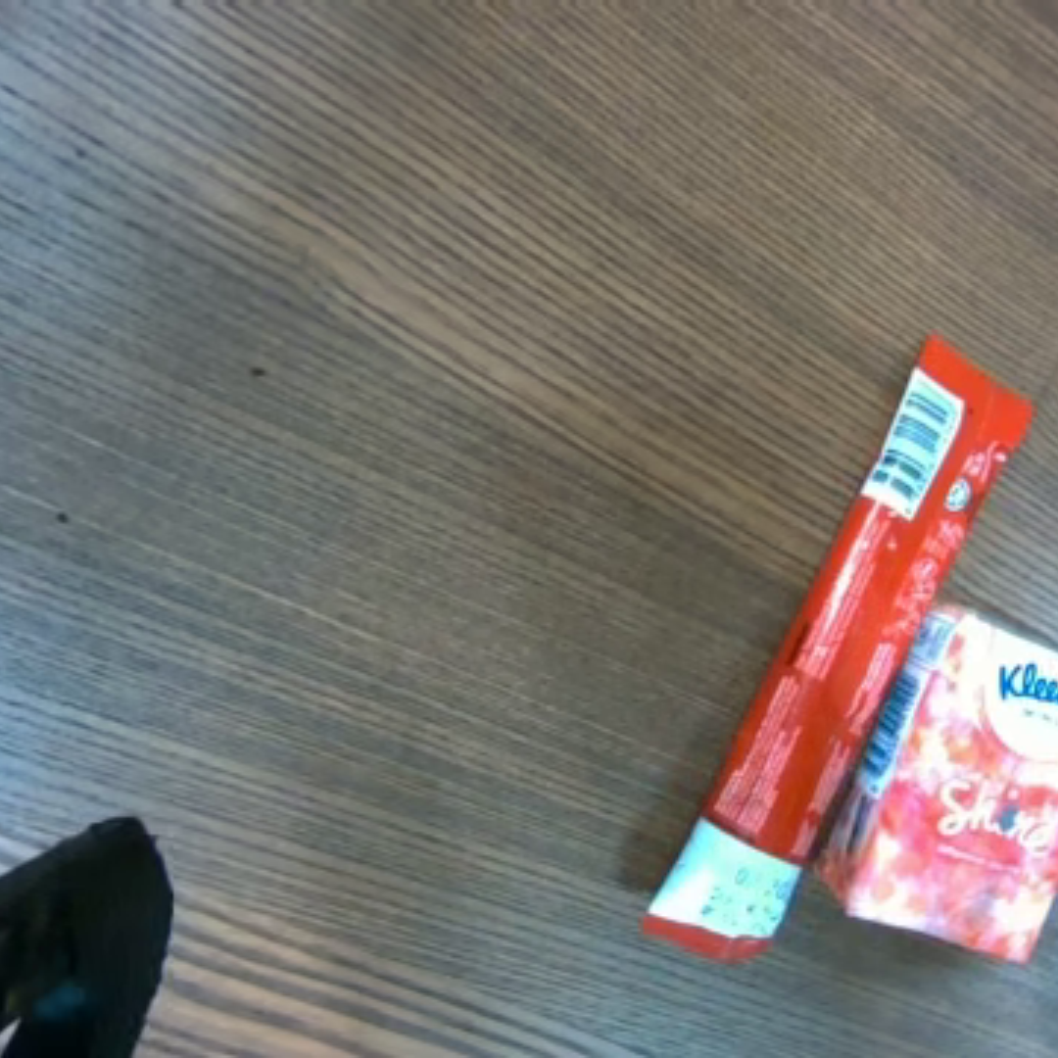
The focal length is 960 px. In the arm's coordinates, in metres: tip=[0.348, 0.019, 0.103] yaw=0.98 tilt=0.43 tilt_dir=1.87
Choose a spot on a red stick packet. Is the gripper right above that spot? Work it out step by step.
Red stick packet: pixel (856, 653)
Where the gripper would land: (493, 615)
Offset right in the image ≈ 0.083 m
Offset up in the image ≈ -0.011 m
Image right, in the arm's axes = (cos(yaw), sin(yaw)) = (cos(0.98), sin(0.98)) = (0.557, 0.830)
Image up, in the arm's axes = (-sin(yaw), cos(yaw)) = (-0.830, 0.557)
Move = offset right * image right + offset up * image up = 0.083 * (0.557, 0.830) + (-0.011) * (-0.830, 0.557) = (0.055, 0.063) m
Target = tip + move = (0.348, 0.019) + (0.055, 0.063) = (0.403, 0.082) m
Distance to move = sqrt(0.055^2 + 0.063^2) = 0.084 m
Lined up (within 0.02 m)? 0.084 >= 0.02, so no
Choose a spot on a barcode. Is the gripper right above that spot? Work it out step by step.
Barcode: pixel (909, 454)
Where the gripper would land: (493, 615)
Offset right in the image ≈ 0.096 m
Offset up in the image ≈ 0.036 m
Image right, in the arm's axes = (cos(yaw), sin(yaw)) = (cos(0.98), sin(0.98)) = (0.557, 0.830)
Image up, in the arm's axes = (-sin(yaw), cos(yaw)) = (-0.830, 0.557)
Move = offset right * image right + offset up * image up = 0.096 * (0.557, 0.830) + 0.036 * (-0.830, 0.557) = (0.024, 0.100) m
Target = tip + move = (0.348, 0.019) + (0.024, 0.100) = (0.372, 0.119) m
Distance to move = sqrt(0.024^2 + 0.100^2) = 0.103 m
Lined up (within 0.02 m)? 0.103 >= 0.02, so no
